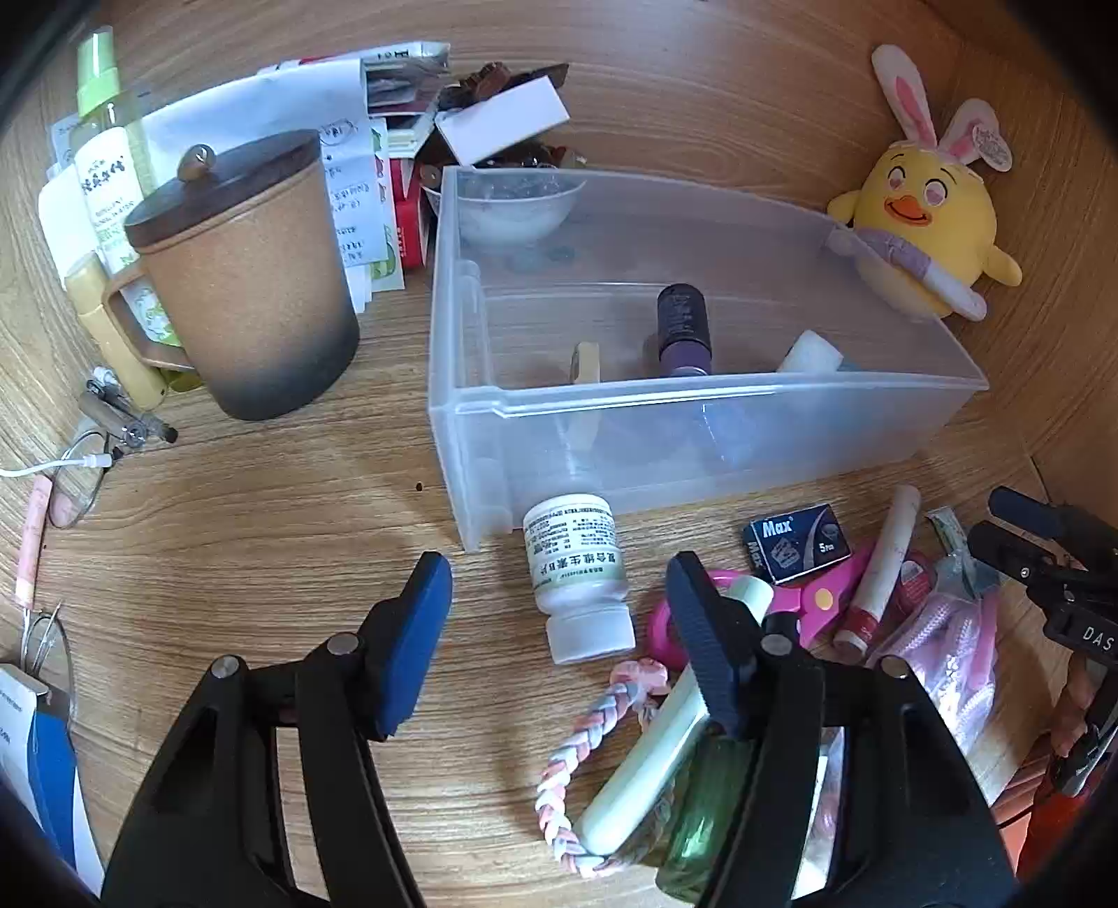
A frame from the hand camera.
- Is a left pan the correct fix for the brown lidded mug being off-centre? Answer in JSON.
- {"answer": "yes"}
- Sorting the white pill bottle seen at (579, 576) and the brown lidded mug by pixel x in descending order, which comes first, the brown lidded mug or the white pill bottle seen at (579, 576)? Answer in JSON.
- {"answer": "the white pill bottle"}
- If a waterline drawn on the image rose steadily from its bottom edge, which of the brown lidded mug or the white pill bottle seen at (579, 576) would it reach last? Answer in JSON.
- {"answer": "the brown lidded mug"}
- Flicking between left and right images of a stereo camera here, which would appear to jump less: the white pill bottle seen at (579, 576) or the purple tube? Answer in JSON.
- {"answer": "the purple tube"}
